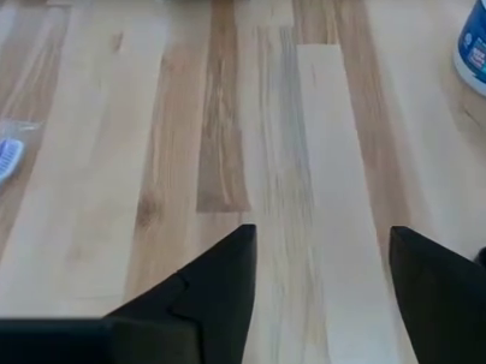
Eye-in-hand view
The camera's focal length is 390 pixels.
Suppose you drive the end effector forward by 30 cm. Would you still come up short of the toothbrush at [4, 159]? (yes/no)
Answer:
No
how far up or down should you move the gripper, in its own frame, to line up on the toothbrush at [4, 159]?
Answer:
You'd move 3.6 cm down.
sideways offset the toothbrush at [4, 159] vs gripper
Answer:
Approximately 22.4 cm left.
